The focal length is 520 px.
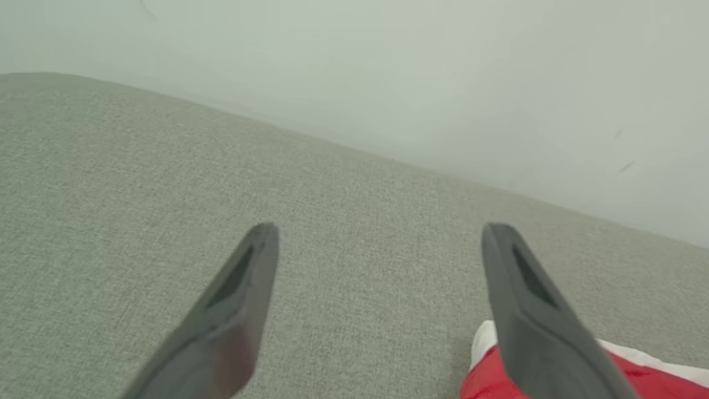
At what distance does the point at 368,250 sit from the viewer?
1.036 feet

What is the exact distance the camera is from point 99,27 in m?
0.544

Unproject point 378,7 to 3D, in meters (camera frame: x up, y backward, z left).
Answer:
(0.193, -0.507, -0.024)

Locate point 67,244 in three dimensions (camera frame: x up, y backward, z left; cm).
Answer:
(-2.3, -26.8, 14.8)

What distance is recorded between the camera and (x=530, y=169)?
1.936ft

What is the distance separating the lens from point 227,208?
0.319 metres

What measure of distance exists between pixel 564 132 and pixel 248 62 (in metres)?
0.355

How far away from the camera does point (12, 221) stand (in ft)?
0.898

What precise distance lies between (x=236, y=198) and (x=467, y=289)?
15.4 cm

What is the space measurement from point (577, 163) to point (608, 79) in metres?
0.102

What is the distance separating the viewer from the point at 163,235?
287 millimetres

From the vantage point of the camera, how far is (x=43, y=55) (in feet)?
1.862

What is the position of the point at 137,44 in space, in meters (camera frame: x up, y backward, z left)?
(0.167, -0.551, 0.234)

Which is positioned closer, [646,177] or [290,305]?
[290,305]

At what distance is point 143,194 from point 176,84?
0.974ft

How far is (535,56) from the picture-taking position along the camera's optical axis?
51.8 cm

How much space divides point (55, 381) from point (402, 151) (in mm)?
438

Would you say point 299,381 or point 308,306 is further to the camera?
point 308,306

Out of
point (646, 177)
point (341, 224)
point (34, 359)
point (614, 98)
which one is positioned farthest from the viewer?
point (646, 177)

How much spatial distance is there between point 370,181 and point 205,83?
274mm

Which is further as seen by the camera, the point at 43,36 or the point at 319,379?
the point at 43,36

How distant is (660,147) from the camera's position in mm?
560

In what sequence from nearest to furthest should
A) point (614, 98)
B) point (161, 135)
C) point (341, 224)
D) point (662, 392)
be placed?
point (662, 392), point (341, 224), point (161, 135), point (614, 98)
